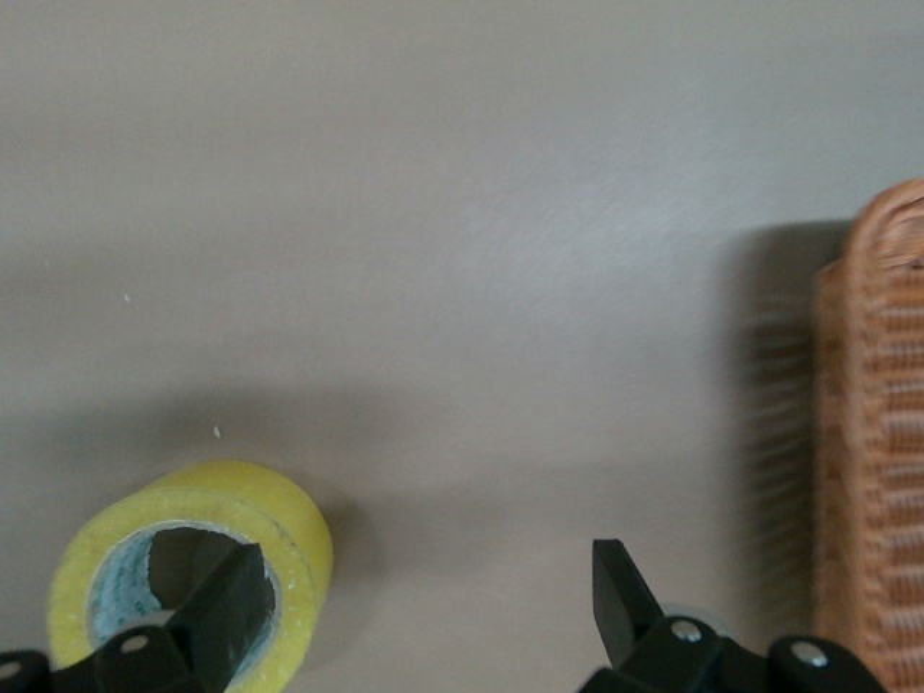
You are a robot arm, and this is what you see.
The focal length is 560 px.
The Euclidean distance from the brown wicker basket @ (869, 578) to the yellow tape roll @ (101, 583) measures 32.2 cm.
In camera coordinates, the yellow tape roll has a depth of 22.3 cm.
